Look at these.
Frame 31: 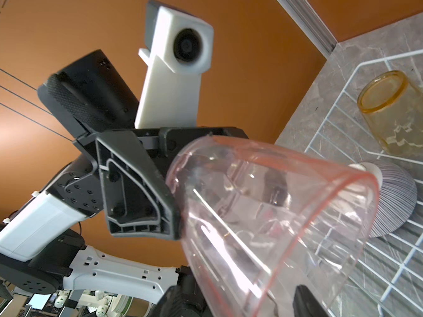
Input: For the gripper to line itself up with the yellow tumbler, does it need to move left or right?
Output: right
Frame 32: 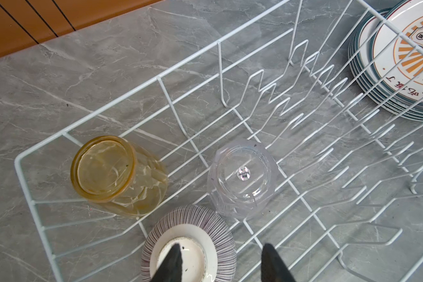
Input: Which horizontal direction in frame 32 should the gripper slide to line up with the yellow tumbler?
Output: left
